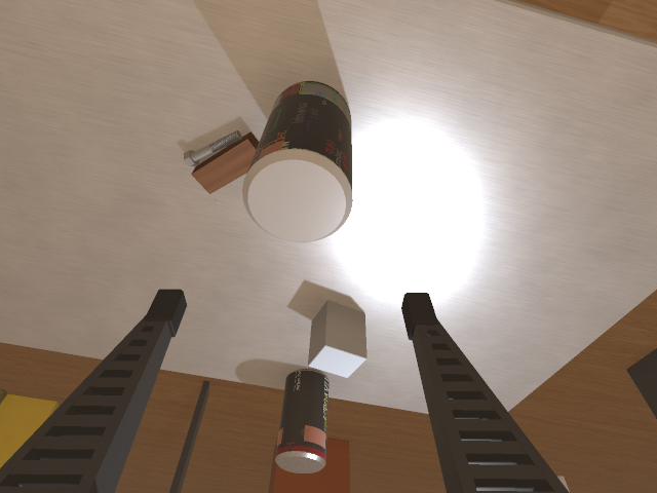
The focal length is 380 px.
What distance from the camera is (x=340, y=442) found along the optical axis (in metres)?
2.580

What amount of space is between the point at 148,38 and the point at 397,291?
342 millimetres

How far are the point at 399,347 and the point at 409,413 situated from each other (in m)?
2.030

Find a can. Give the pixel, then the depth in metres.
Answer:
(303, 165), 0.207 metres

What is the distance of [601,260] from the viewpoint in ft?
1.326

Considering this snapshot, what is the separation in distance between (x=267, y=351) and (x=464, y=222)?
32.4cm

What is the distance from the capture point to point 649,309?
162.5cm

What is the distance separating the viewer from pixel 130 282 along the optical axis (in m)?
0.456

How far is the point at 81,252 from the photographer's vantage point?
16.75 inches

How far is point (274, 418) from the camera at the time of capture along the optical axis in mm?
2437

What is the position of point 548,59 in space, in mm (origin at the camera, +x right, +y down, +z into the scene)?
(160, -136, 280)

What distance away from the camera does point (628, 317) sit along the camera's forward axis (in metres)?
1.664

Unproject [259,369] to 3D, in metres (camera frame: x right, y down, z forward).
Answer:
(-0.105, 0.186, 0.571)

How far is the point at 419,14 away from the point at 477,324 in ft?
1.174

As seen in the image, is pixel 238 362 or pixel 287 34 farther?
pixel 238 362

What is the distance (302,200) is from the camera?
222mm

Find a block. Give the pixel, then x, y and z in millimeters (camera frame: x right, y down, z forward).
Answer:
[226, 164], at (-89, -71, 330)
